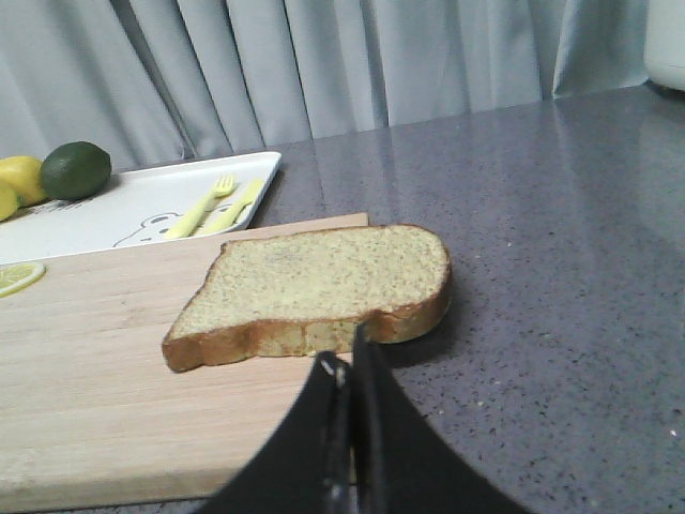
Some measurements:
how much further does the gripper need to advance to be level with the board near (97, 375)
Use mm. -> 131 millimeters.
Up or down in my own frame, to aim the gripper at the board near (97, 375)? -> Down.
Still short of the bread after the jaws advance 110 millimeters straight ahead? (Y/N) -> Y.
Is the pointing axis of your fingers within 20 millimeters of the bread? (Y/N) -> N.
